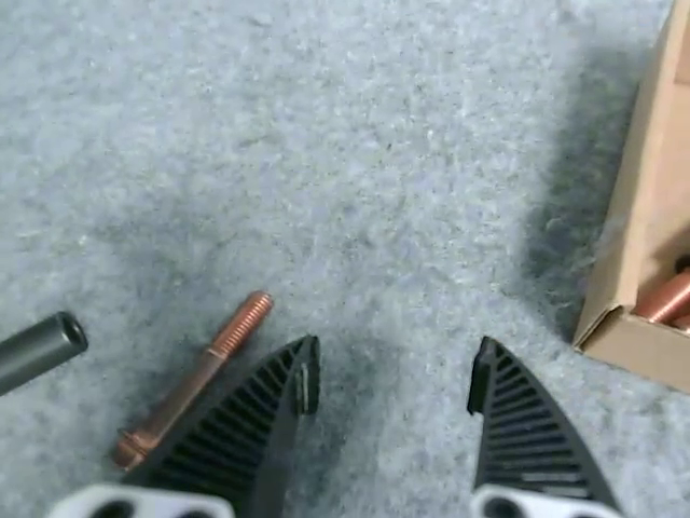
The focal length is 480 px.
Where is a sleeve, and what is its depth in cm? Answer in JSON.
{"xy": [38, 348], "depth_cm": 17.3}
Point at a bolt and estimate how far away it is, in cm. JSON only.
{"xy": [194, 378], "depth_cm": 16.4}
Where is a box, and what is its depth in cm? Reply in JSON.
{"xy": [646, 210], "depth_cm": 14.5}
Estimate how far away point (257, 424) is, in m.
0.10
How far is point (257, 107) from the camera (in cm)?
23.5
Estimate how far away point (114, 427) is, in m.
0.17
